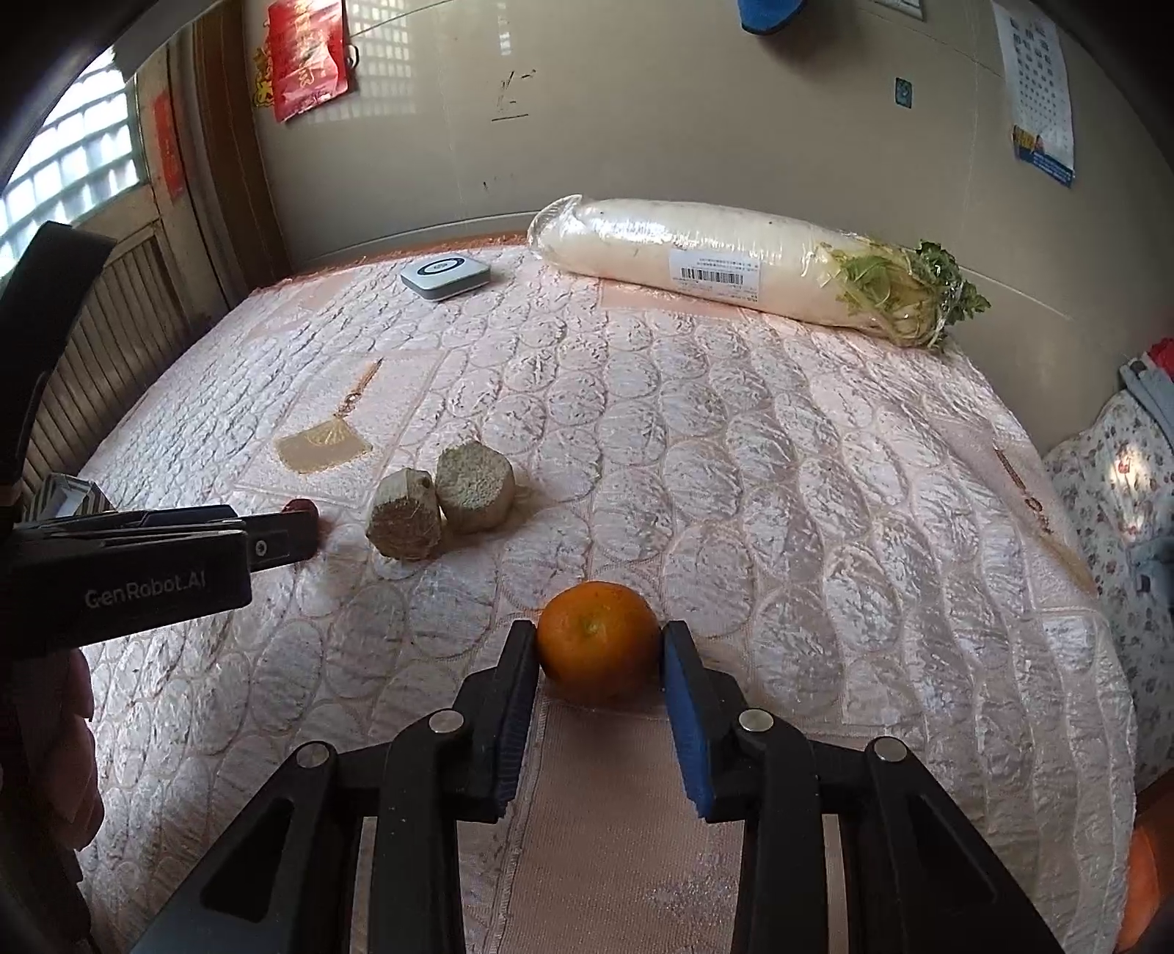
**Would the orange at pixel <599, 637> go between two walls 1 cm apart?
1) No 2) Yes**
1)

**Where along the depth axis is the wrapped white radish at pixel <742, 268>, counting from the camera?
1) 23.7 cm 2) 11.1 cm**
1)

